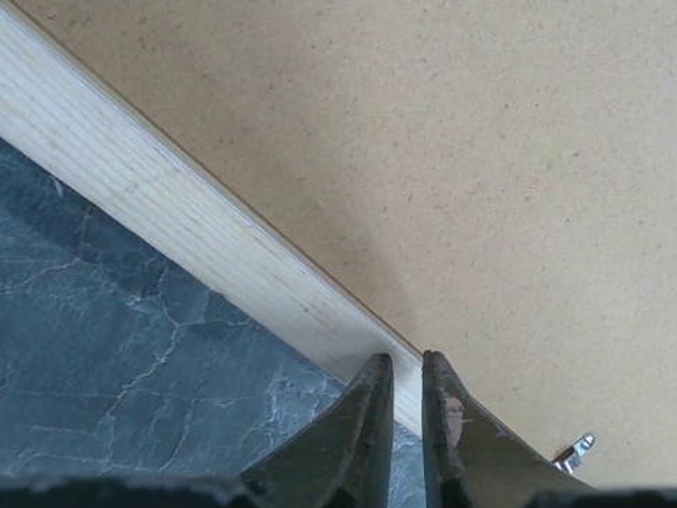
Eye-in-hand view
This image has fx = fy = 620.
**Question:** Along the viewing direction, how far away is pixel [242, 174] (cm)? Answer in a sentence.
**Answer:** Pixel [242, 174] is at a depth of 13.2 centimeters.

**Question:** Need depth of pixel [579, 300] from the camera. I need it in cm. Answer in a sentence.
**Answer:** In camera coordinates, pixel [579, 300] has a depth of 18.0 centimeters.

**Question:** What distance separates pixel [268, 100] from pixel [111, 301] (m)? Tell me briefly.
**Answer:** Straight-line distance, pixel [268, 100] to pixel [111, 301]: 0.057 meters.

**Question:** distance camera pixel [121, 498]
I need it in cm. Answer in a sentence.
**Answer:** From the viewpoint of this photo, pixel [121, 498] is 3.4 centimeters away.

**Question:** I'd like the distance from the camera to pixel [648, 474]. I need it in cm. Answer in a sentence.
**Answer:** Relative to the camera, pixel [648, 474] sits at a depth of 22.9 centimeters.

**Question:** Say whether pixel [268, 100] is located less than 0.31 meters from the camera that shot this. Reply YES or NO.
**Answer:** YES.

